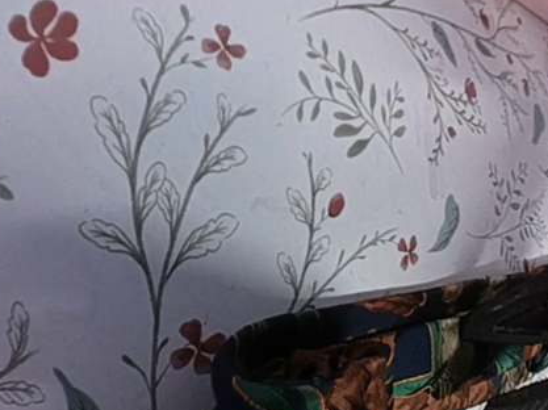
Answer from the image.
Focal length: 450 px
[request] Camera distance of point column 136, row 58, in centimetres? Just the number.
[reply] 9.7
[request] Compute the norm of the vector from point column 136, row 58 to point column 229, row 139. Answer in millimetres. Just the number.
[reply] 31
